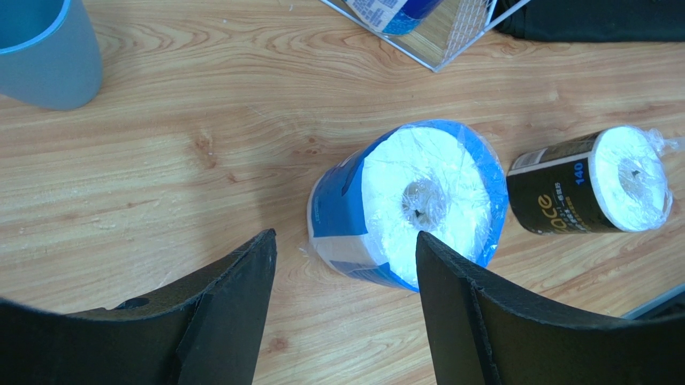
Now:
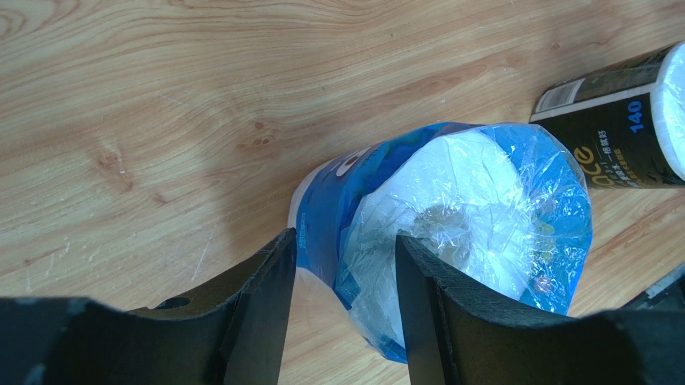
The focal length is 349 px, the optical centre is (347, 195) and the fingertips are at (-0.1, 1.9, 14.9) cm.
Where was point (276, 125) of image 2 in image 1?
[323, 142]
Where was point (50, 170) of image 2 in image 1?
[162, 142]
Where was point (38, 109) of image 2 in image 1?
[165, 99]
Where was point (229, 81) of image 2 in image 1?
[296, 105]
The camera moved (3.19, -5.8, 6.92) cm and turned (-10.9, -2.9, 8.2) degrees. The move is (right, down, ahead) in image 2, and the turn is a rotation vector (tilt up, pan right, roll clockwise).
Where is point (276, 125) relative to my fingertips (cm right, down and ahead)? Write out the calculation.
In image 1: (323, 142)
Lens distortion: small
Without the rotation = (323, 142) rotated by (10.9, 2.9, -8.2) degrees = (327, 75)
Shift in x = 327 - 276 = 51 px
Pixels from centre = 327 - 347 = -20 px
Depth = (focal length * move right - pixels from centre * move ahead) / shift = (349 * 3.19 - (-20) * 6.92) / 51 = (1113.31 - (-138.4)) / 51 = 1251.71 / 51 = 24.5 cm
Right of the camera = (x - centre x) * depth / focal length = (276 - 347) * 24.5 / 349 = -5.0 cm
Down from the camera = (y - centre y) * depth / focal length = (125 - 195) * 24.5 / 349 = -4.9 cm
From the fingertips = (right, down, depth) - fingertips = (-5.0, -4.9, 24.5) - (-0.1, 1.9, 14.9) = (-4.9, -6.8, 9.6) cm
Between the fingers? no
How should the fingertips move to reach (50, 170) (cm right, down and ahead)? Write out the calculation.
In image 1: (162, 142)
Lens distortion: small
Without the rotation = (162, 142) rotated by (10.9, 2.9, -8.2) degrees = (167, 101)
Shift in x = 167 - 50 = 117 px
Pixels from centre = 167 - 347 = -180 px
Depth = (focal length * move right - pixels from centre * move ahead) / shift = (349 * 3.19 - (-180) * 6.92) / 117 = (1113.31 - (-1245.6)) / 117 = 2358.91 / 117 = 20.2 cm
Right of the camera: about -17.5 cm
Down from the camera: about -1.5 cm
From the fingertips = (right, down, depth) - fingertips = (-17.5, -1.5, 20.2) - (-0.1, 1.9, 14.9) = (-17.4, -3.4, 5.3) cm
Between the fingers? no
